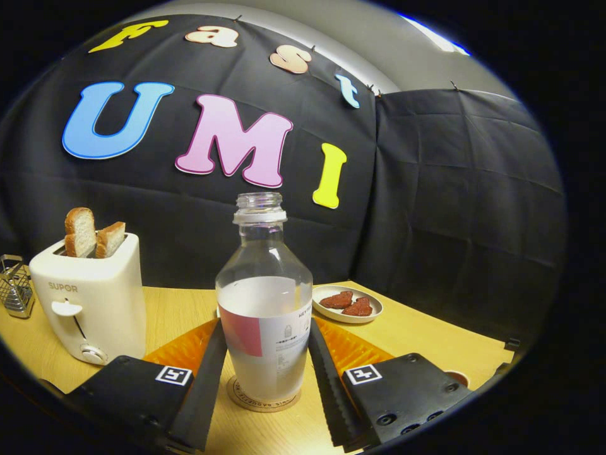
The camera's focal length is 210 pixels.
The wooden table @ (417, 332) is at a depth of 0.396 m.
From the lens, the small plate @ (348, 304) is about 0.503 m away.
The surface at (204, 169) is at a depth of 0.510 m.
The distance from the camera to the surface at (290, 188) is 0.739 m.
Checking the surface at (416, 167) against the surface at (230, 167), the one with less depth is the surface at (230, 167).
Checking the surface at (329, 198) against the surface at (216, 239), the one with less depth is the surface at (216, 239).
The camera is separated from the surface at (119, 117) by 0.299 m.
